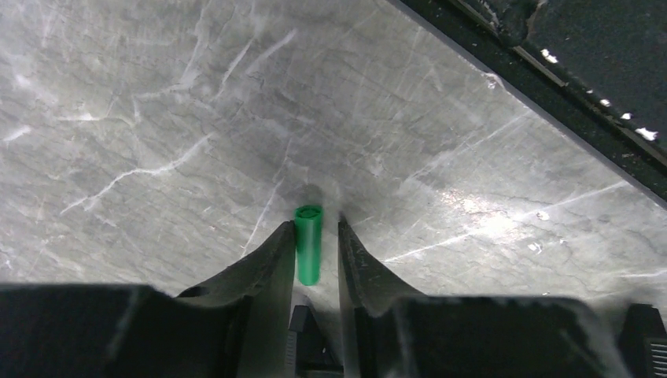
Prompt: Taking 60 millimeters as the threshold, is the surface at x=280, y=49 beyond it from the camera? Reply YES or NO.
Response: YES

Prompt: Depth reading at the surface at x=507, y=97? Tell me briefly.
Response: 105 millimeters, roughly.

Prompt: I'd like to know the distance between the surface at x=154, y=120 and the surface at x=595, y=215. Tell me briefly.
Response: About 176 millimeters.

